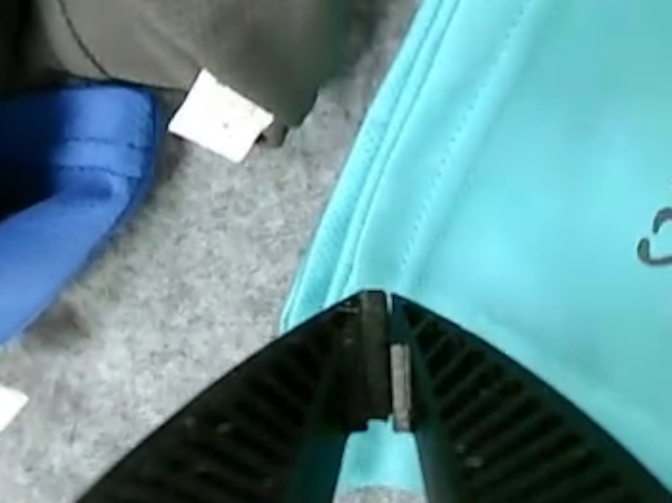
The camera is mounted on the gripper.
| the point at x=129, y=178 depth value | 6.7 in. |
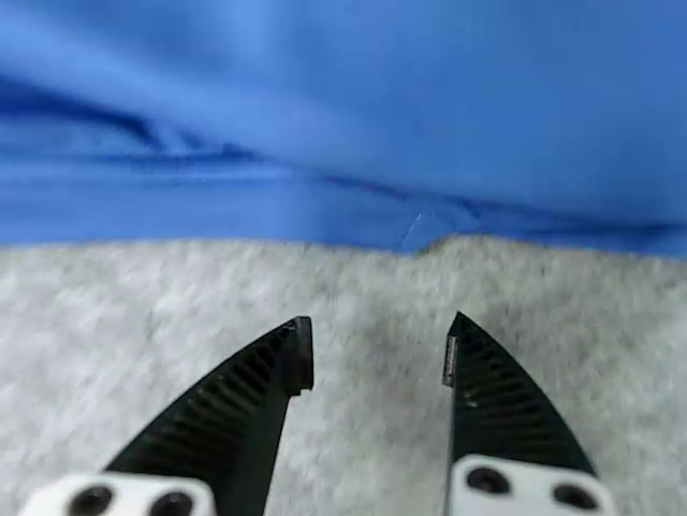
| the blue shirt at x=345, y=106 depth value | 5.6 in. |
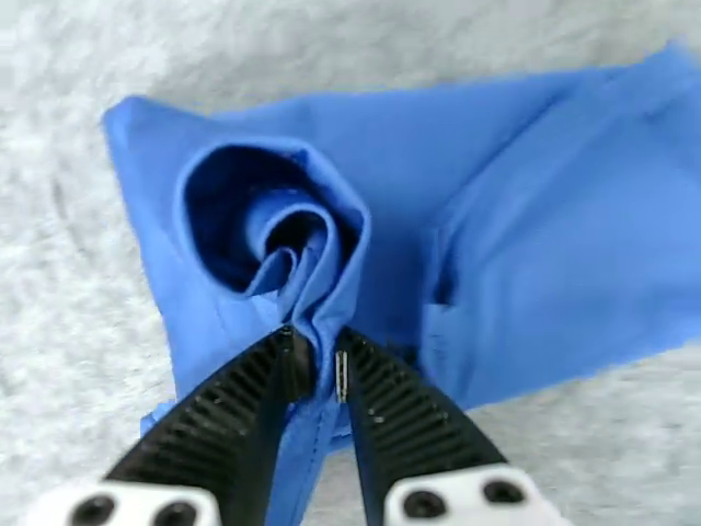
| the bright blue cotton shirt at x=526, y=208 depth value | 7.0 in. |
